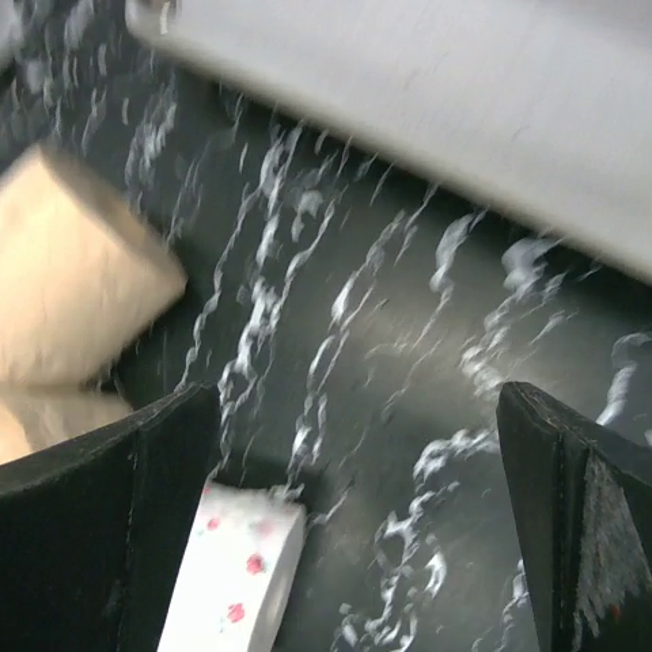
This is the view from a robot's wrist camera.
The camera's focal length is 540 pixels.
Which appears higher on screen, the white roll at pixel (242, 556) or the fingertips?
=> the fingertips
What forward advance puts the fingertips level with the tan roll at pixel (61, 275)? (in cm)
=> 12.8
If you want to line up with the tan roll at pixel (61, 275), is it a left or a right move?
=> left
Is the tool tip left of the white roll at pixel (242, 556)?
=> no
